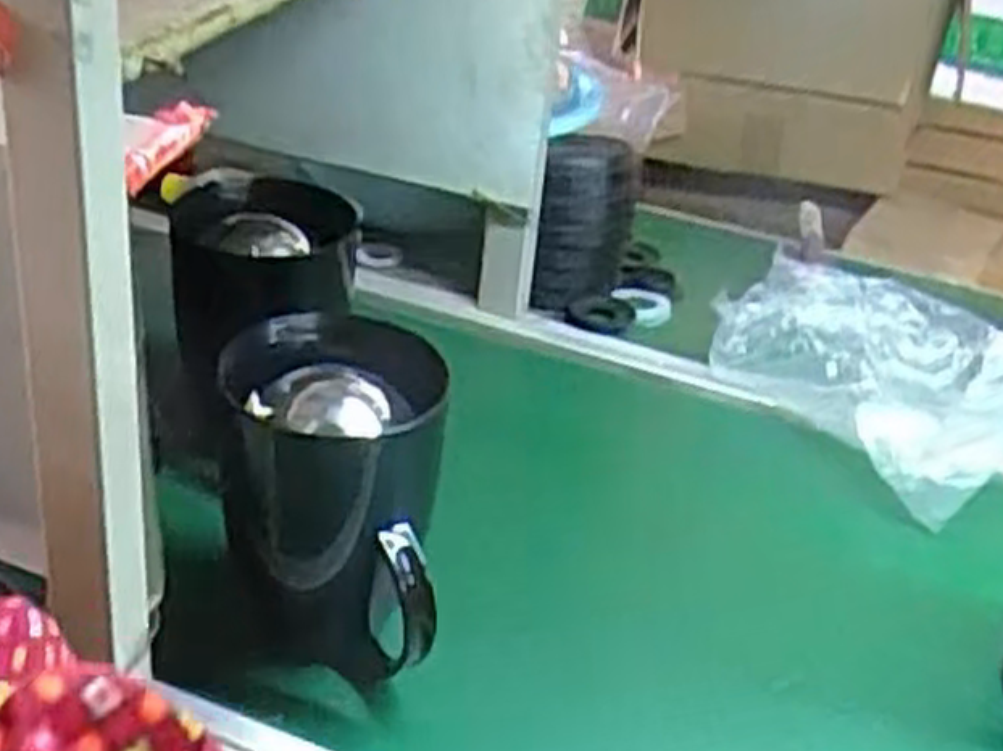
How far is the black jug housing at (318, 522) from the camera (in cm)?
72.6
